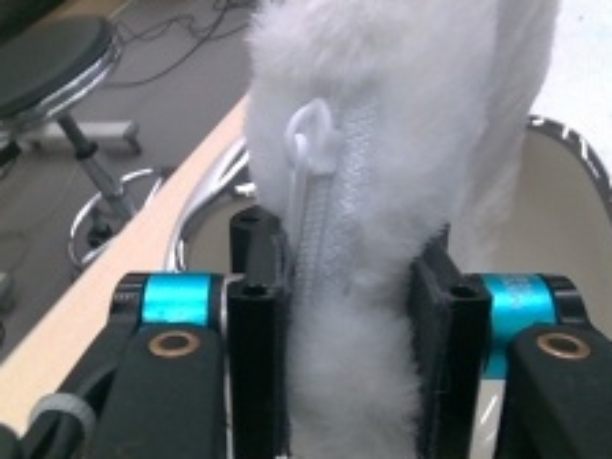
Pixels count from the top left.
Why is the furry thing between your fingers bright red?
It isn't red; it's white.
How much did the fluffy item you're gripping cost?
I can't tell its price.
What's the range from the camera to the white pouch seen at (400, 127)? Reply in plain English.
The estimated depth of the white pouch seen at (400, 127) from the camera is 3.9 in.
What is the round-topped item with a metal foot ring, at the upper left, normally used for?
It's a stool, normally used for sitting on.
